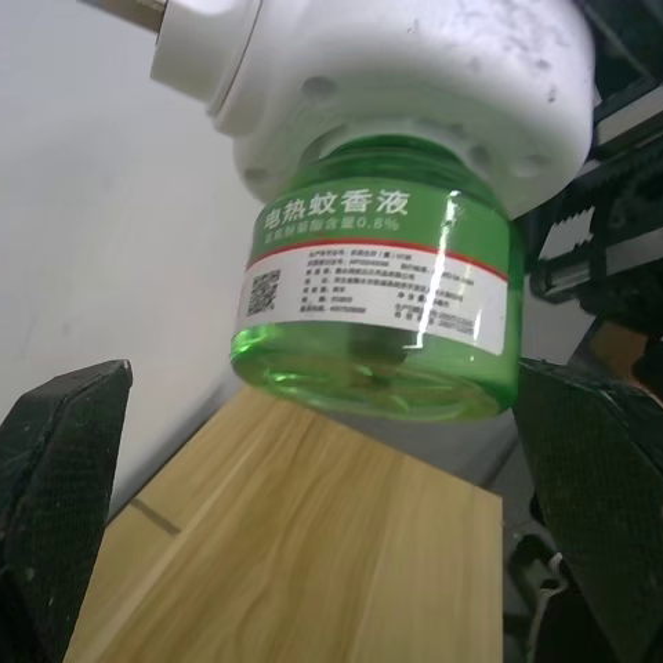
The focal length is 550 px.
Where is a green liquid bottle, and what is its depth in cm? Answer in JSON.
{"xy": [380, 304], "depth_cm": 6.9}
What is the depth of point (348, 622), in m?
0.39
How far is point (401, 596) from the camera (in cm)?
41.9
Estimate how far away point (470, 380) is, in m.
0.07
